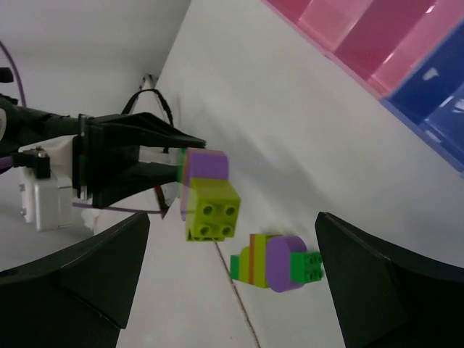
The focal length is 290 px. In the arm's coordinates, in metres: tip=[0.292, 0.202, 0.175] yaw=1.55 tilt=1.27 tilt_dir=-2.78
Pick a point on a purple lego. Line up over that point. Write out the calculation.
Purple lego: at (279, 248)
Going straight down, the gripper lands at: (387, 228)
Gap right in the image ≈ -0.113 m
Gap up in the image ≈ -0.018 m
Image right, in the arm's axes = (cos(yaw), sin(yaw)) = (cos(1.55), sin(1.55)) = (0.021, 1.000)
Image up, in the arm's axes = (-sin(yaw), cos(yaw)) = (-1.000, 0.021)
Move = gap right × image right + gap up × image up = -0.113 × (0.021, 1.000) + (-0.018) × (-1.000, 0.021) = (0.016, -0.113) m
Target = tip + move = (0.292, 0.202) + (0.016, -0.113) = (0.308, 0.089) m
Distance to move = √(0.016² + (-0.113)²) = 0.114 m
Lined up before the move (within 0.02 m)? 0.114 ≥ 0.02, so no
